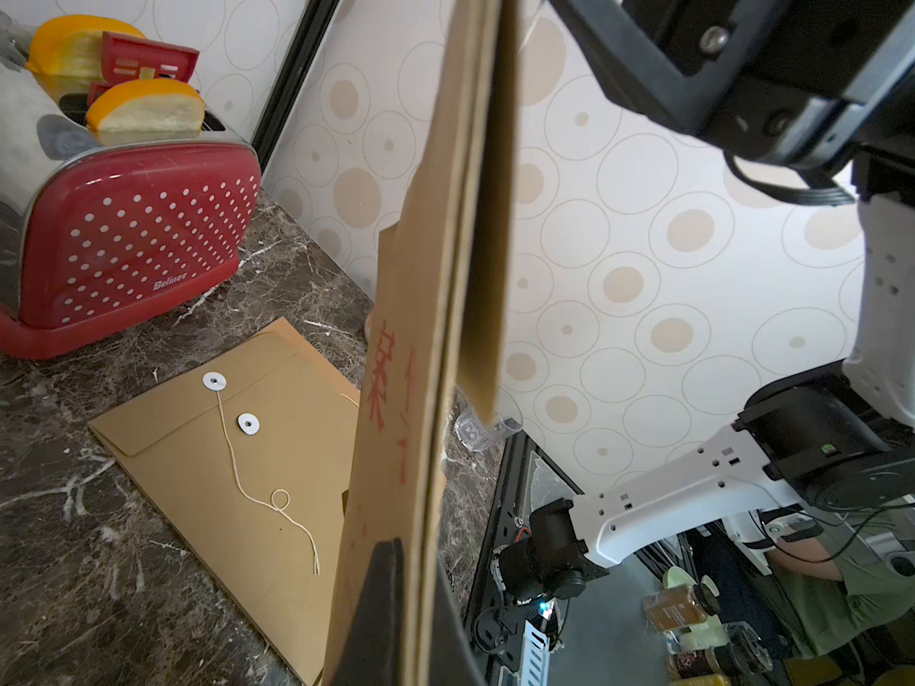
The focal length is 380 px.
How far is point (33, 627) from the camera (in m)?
0.258
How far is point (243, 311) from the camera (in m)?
0.535
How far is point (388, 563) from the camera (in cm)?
8.3
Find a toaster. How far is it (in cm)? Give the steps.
Position in the image: (77, 230)
Opposite edges: (8, 353), (83, 120)
Size in the image = √((83 - 8)² + (353 - 120)²) = 245 px
Real size ≈ 19.4 cm
Distance = focal length · real size / size in the image = 380 · 19.4 / 245 = 30.1 cm
